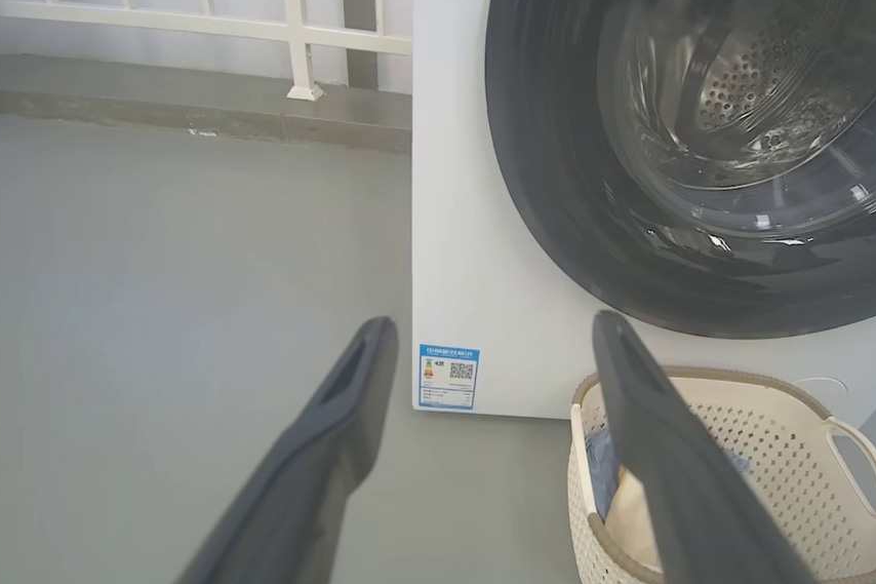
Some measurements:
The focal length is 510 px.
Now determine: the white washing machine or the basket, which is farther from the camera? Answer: basket
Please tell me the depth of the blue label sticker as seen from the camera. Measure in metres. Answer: 0.541
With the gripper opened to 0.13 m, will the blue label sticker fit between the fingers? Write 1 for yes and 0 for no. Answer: 1
